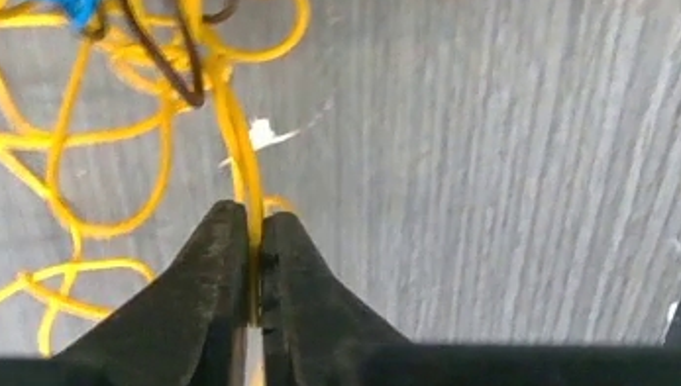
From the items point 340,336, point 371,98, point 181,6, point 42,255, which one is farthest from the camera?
point 42,255

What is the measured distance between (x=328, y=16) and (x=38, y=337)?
162mm

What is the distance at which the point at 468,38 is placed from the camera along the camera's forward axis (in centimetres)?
17.0

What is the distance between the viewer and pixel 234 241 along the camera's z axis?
0.119 m

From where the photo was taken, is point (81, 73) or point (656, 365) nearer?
point (656, 365)

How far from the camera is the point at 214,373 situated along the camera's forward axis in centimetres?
7.5

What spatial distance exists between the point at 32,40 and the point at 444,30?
0.313 feet

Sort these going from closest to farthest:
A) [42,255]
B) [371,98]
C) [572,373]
[572,373] → [371,98] → [42,255]

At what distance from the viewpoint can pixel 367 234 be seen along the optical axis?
21.2 centimetres

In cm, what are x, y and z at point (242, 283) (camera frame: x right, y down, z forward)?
(-1.3, 1.1, 10.7)

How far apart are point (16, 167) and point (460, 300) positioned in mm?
120

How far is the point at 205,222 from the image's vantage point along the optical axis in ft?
0.424

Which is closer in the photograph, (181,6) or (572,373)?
(572,373)

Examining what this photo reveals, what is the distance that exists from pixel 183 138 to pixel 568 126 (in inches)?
3.46

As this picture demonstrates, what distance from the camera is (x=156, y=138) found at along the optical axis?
0.204 metres

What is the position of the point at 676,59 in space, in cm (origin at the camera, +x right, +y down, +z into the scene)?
(6.3, -2.6, 16.5)

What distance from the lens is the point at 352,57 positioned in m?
0.178

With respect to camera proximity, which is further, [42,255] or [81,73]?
[42,255]

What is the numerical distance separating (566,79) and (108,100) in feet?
0.340

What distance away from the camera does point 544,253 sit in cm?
20.5

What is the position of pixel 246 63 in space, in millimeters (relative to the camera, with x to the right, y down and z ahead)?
(-21, -29, 184)

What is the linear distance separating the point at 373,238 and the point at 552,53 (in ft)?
0.219

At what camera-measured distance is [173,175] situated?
211 millimetres
